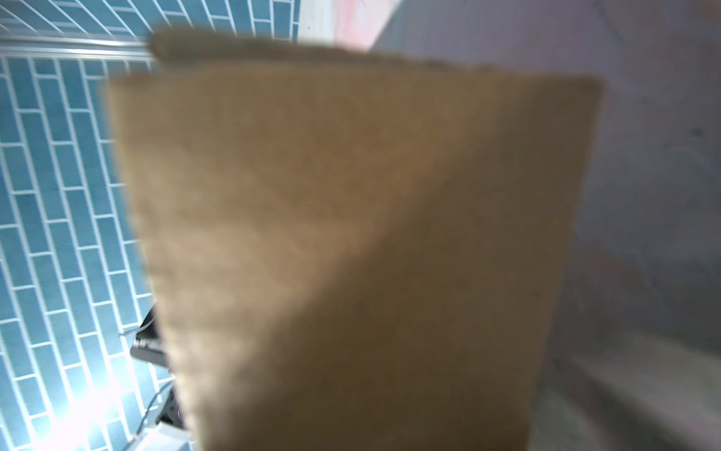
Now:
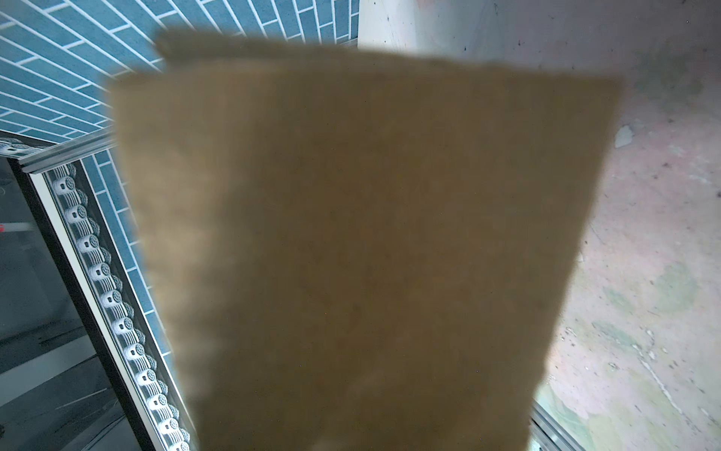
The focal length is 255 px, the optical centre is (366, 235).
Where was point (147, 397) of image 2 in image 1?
out of view
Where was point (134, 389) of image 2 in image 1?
out of view
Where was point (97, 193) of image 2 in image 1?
out of view
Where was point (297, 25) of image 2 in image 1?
[226, 11]
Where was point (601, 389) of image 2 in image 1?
out of view
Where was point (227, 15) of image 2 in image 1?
out of view
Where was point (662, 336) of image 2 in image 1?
out of view
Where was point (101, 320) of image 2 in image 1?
out of view
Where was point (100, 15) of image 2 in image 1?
out of view
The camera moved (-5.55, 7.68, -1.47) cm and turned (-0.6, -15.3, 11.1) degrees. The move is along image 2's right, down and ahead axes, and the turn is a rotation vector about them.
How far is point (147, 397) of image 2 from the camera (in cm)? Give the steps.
Same point in image 1: out of view, so can't triangulate
Depth by eye ≈ 76.4 cm
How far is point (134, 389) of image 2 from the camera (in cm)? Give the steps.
Same point in image 1: out of view, so can't triangulate
Depth by eye ≈ 75.7 cm
